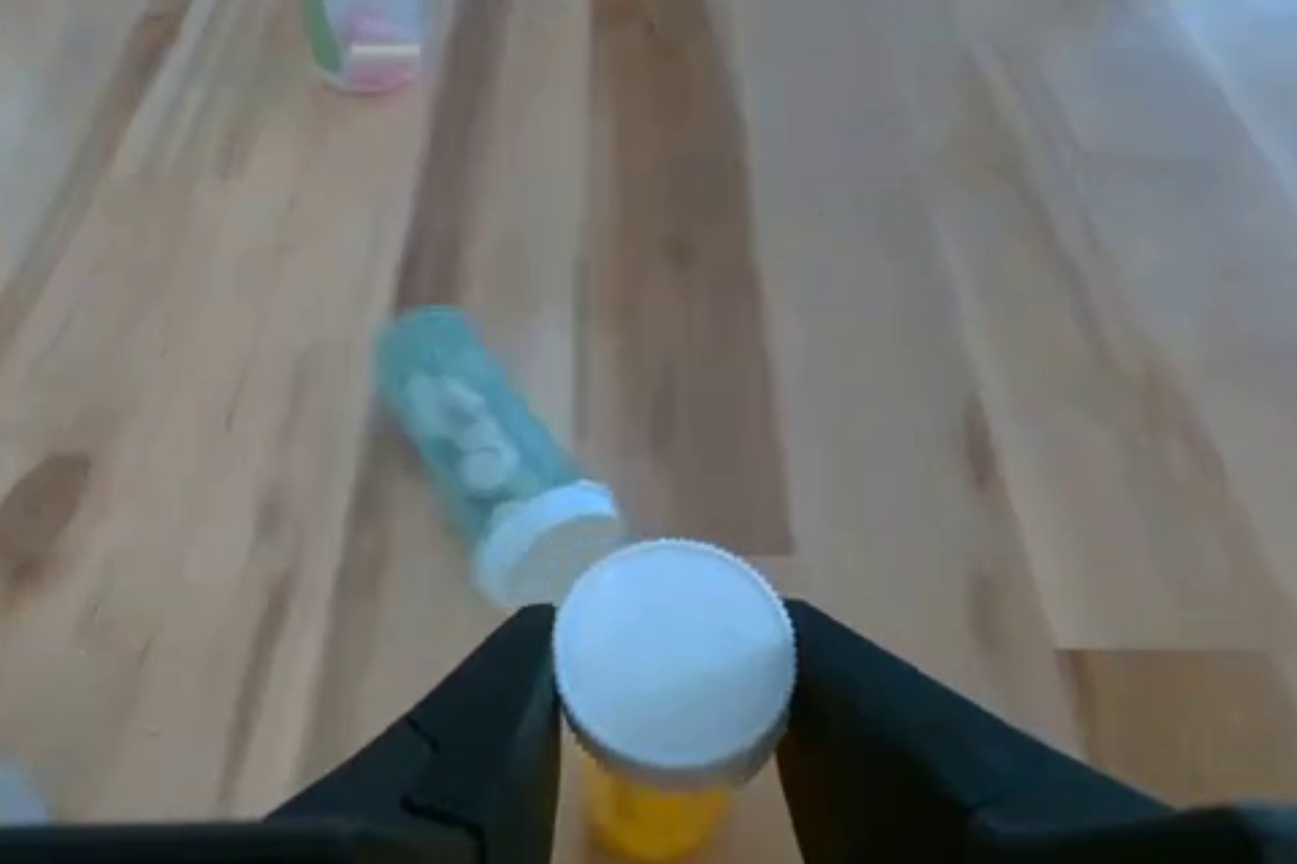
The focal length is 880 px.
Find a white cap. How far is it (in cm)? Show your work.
Pixel: (670, 627)
Edges: (674, 540), (674, 784)
Apparent size = 784 - 540 = 244 px
Physical size ≈ 2.6 cm
Distance = focal length * physical size / apparent size = 880 * 2.6 / 244 = 9.4 cm
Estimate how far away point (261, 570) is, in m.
0.17
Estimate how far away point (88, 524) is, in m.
0.18
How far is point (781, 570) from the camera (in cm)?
16.7
